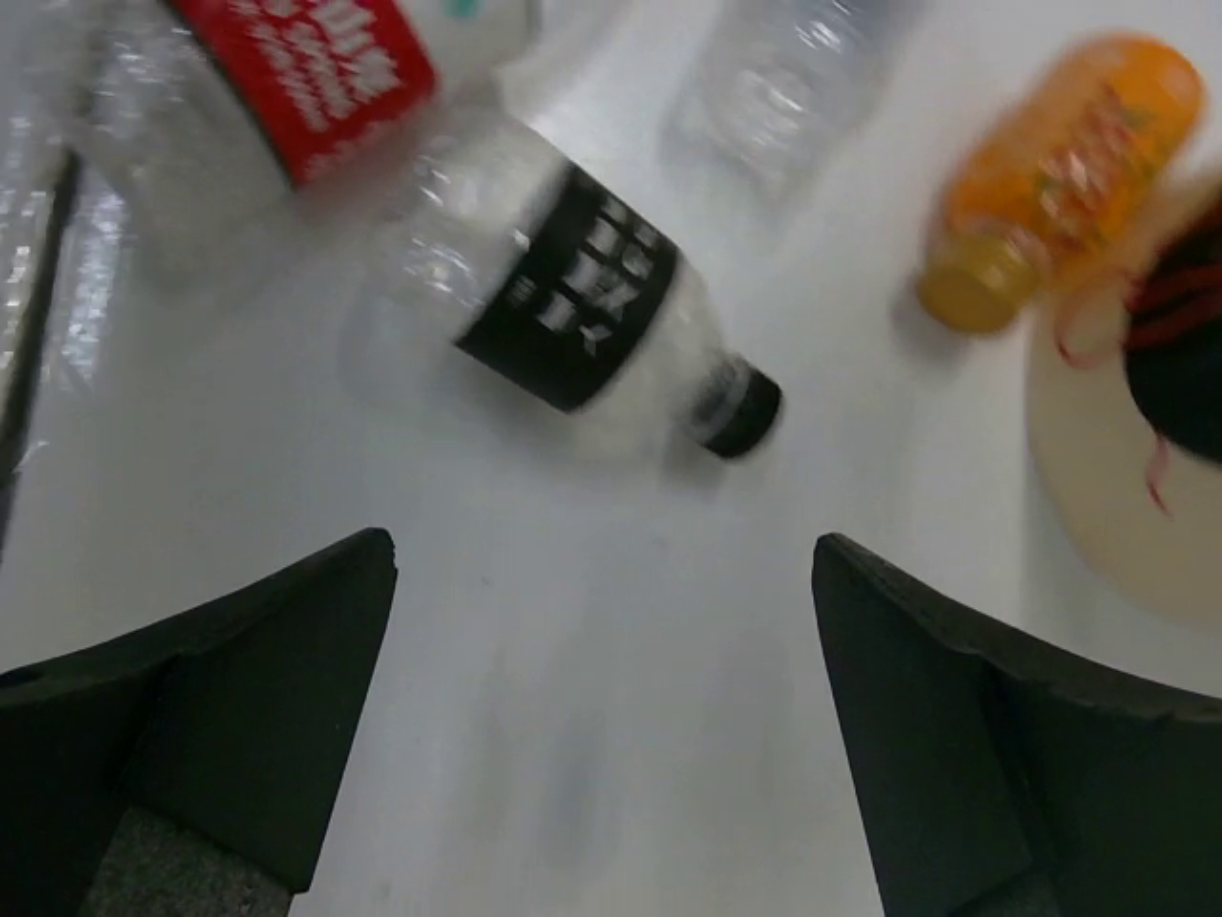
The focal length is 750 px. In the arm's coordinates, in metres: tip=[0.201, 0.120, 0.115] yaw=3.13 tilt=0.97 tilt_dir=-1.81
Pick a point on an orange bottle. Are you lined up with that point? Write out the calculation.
Orange bottle: at (1041, 199)
Spot straight below the gripper: (512, 529)
Gap right in the image ~ 0.179 m
Gap up in the image ~ 0.116 m
Image right, in the arm's axes = (cos(yaw), sin(yaw)) = (cos(3.13), sin(3.13)) = (-1.000, 0.012)
Image up, in the arm's axes = (-sin(yaw), cos(yaw)) = (-0.012, -1.000)
Move = gap right * image right + gap up * image up = 0.179 * (-1.000, 0.012) + 0.116 * (-0.012, -1.000) = (-0.180, -0.114) m
New position = tip + move = (0.201, 0.120) + (-0.180, -0.114) = (0.021, 0.006) m
Distance to move = sqrt((-0.180)**2 + (-0.114)**2) = 0.213 m
Lined up (within 0.02 m)? 0.213 >= 0.02, so no
